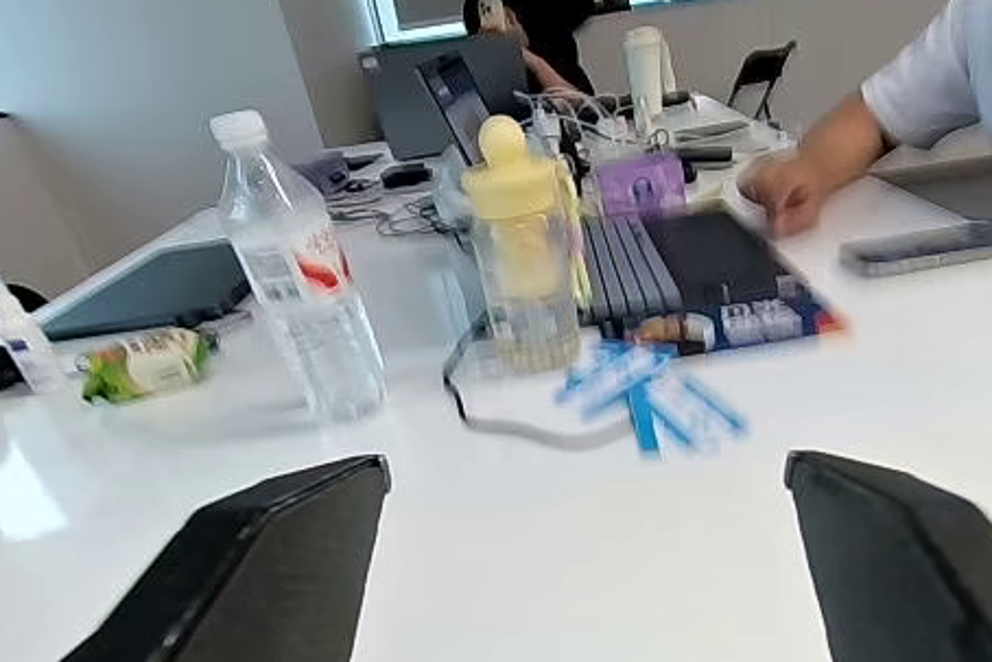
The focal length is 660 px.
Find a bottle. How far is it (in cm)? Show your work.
Location: (276, 217)
Opposite edges: (252, 284), (337, 245)
Size in pixels = sqrt((337 - 252)^2 + (284 - 245)^2) = 94 px
Physical size ≈ 6.7 cm
Depth = focal length * physical size / size in pixels = 660 * 6.7 / 94 = 47.0 cm
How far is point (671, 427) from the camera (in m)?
0.492
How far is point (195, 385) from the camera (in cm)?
66.9
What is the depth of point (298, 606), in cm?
7.4
